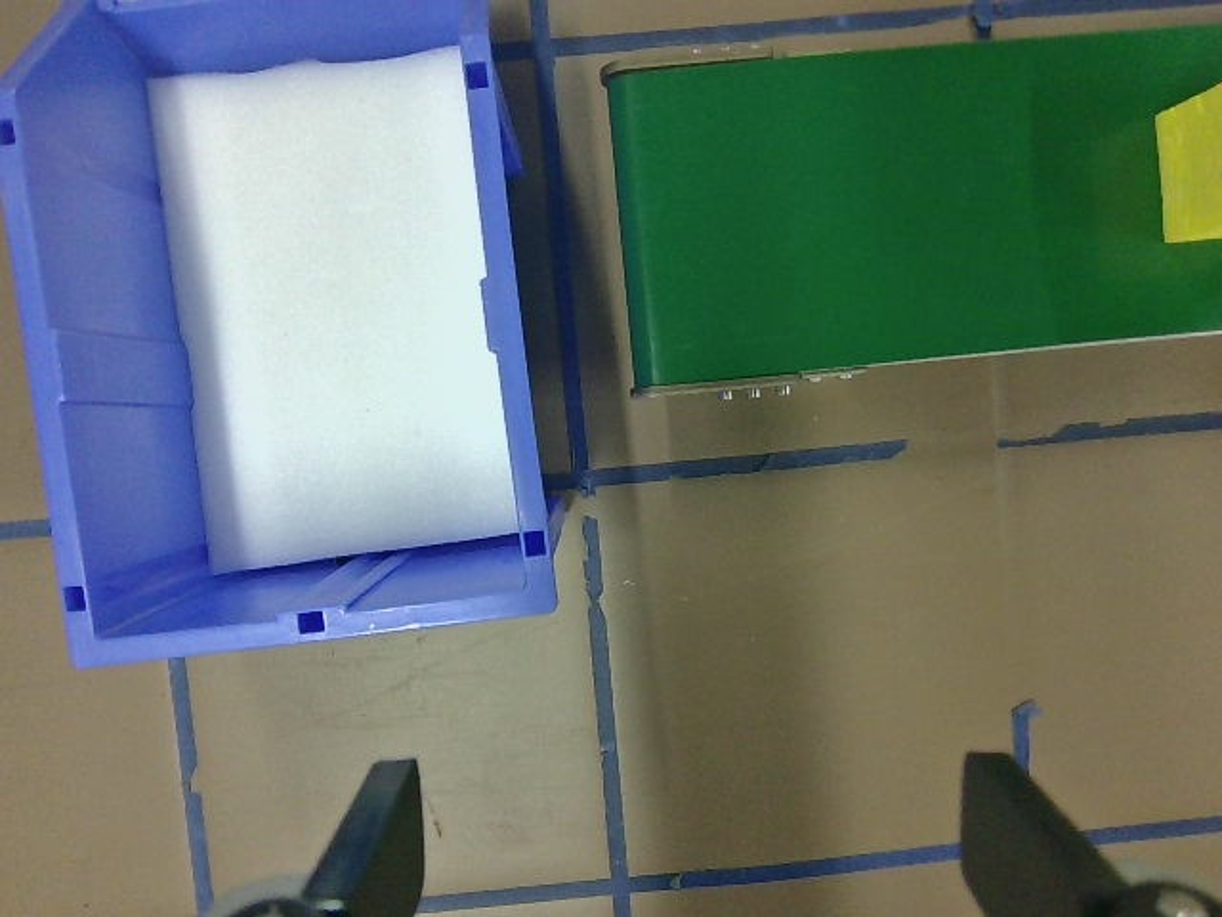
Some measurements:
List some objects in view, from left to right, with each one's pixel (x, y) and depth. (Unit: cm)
1. blue plastic bin: [107, 369], 39.4 cm
2. white foam sheet: [323, 224], 45.4 cm
3. green box: [793, 216], 42.1 cm

